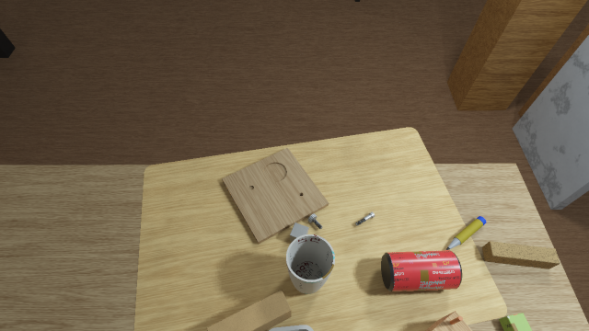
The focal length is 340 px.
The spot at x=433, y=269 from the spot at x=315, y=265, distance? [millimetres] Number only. 205
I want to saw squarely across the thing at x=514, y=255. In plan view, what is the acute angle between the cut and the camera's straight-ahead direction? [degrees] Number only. 7
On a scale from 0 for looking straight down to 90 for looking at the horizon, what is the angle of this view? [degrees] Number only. 34
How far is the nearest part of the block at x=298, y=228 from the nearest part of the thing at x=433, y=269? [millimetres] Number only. 144
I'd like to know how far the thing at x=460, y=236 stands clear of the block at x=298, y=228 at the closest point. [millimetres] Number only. 263
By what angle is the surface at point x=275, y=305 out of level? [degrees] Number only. 0
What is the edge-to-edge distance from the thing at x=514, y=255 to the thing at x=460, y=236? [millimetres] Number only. 27
